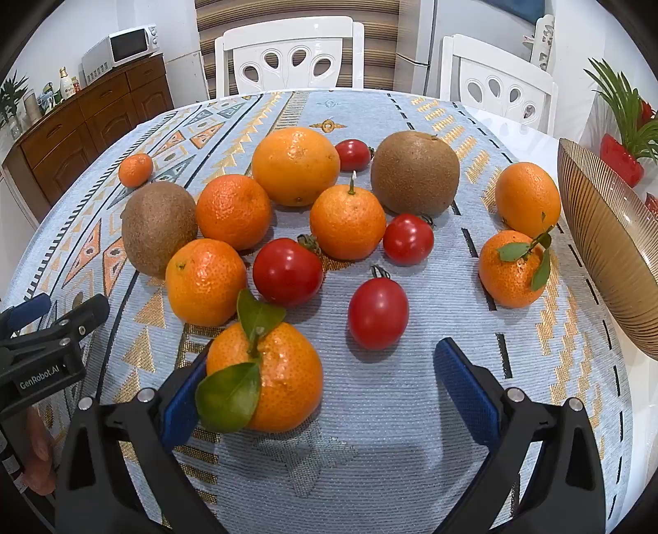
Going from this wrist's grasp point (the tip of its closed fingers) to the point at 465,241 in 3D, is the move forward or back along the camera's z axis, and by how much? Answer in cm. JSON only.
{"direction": "forward", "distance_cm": 2.5}

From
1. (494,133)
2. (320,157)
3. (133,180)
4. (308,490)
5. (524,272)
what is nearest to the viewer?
(308,490)

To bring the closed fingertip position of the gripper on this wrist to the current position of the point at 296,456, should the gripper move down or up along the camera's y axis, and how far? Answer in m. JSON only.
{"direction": "down", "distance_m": 0.041}

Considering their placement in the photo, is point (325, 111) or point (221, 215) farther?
point (325, 111)

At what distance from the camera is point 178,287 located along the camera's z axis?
10.0 centimetres

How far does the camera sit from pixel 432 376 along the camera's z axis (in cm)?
10.5

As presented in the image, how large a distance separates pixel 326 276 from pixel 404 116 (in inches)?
11.33

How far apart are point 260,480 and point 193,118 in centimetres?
47.8

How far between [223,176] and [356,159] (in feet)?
0.346

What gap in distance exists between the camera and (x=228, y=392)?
2.73 inches

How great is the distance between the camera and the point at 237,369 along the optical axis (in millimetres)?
73

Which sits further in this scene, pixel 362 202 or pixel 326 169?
pixel 326 169

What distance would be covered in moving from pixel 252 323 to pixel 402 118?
0.324 meters

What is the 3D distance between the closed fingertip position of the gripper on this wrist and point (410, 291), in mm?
50

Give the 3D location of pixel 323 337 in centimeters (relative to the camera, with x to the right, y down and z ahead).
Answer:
(-0.3, 3.1, 11.8)

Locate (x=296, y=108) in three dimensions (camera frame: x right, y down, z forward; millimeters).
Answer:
(-48, -235, 307)

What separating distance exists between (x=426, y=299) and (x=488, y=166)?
20.0 cm

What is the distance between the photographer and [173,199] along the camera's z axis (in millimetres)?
119

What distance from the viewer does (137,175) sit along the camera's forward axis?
191mm

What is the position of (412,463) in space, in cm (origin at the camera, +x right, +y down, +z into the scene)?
(3.5, 8.2, 8.2)

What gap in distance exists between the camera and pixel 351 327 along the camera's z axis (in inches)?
4.09

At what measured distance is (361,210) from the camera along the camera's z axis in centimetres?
12.1

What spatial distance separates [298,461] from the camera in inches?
3.30

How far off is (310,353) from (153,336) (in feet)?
0.319

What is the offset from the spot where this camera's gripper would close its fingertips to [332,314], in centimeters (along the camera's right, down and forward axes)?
(0.0, -1.5, -0.4)

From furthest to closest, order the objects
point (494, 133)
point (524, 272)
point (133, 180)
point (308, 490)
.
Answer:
point (494, 133)
point (133, 180)
point (524, 272)
point (308, 490)

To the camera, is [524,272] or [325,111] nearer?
[524,272]
